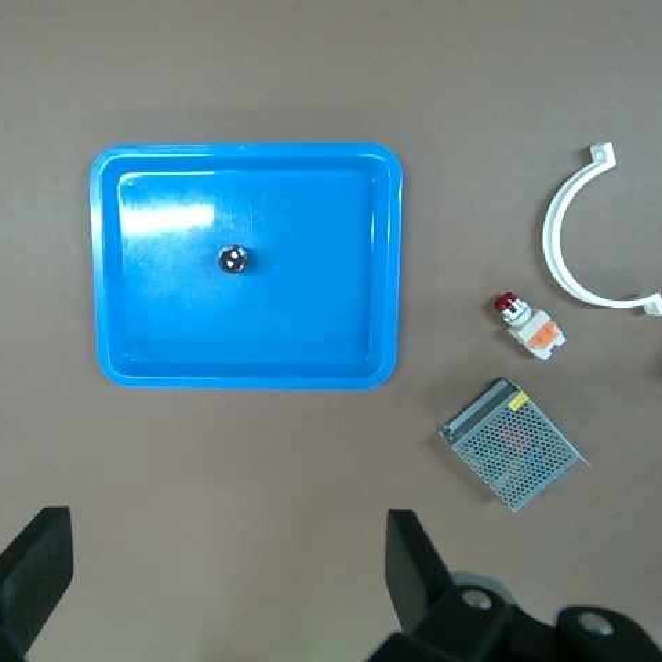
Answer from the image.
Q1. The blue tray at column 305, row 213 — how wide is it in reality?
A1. about 333 mm

